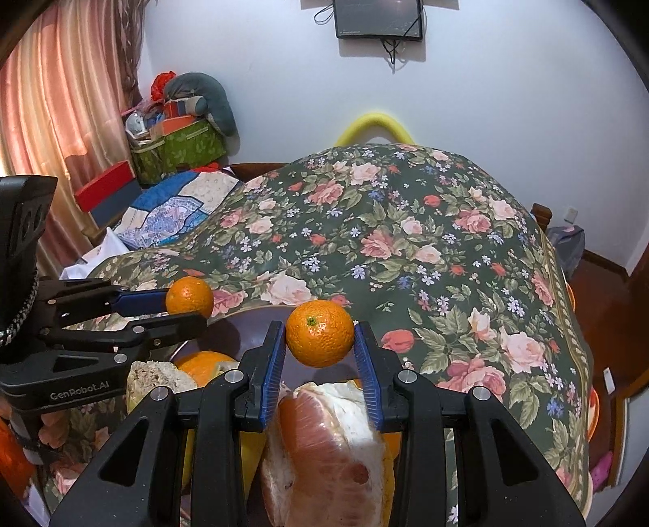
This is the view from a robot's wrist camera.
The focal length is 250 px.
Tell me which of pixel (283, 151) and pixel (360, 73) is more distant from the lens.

pixel (283, 151)

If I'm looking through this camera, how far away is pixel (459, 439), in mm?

55

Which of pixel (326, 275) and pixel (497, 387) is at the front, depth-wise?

pixel (497, 387)

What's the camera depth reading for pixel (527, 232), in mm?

304

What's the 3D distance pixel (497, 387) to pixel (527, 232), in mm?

301

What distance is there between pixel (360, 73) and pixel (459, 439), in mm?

1334

